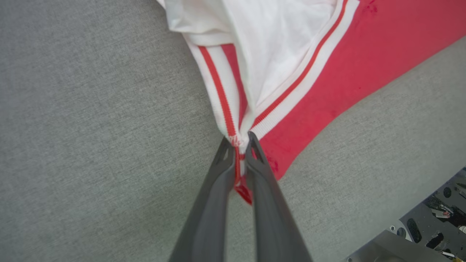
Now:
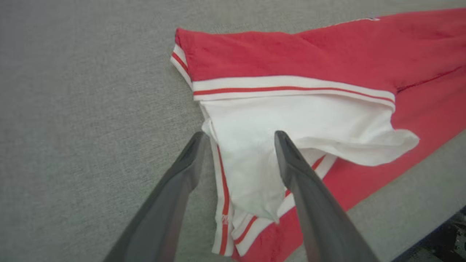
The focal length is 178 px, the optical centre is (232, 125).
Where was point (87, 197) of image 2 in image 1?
[119, 205]
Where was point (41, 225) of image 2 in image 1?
[75, 239]
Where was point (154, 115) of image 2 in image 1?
[174, 109]
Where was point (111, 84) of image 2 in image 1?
[113, 73]
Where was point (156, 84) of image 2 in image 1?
[169, 69]
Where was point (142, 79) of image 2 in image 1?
[150, 63]
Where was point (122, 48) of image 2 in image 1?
[115, 20]
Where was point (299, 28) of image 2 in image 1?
out of view
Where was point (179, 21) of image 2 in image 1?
out of view
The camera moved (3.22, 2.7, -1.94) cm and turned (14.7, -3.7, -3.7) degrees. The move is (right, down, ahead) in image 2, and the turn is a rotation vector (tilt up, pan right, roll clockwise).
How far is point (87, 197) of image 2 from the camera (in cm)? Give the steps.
In image 1: (119, 205)
Lens distortion: too large to triangulate
Depth by eye ≈ 12.8 cm
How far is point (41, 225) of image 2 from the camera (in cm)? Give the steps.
In image 1: (75, 239)
Lens distortion: too large to triangulate
Depth by eye ≈ 12.1 cm
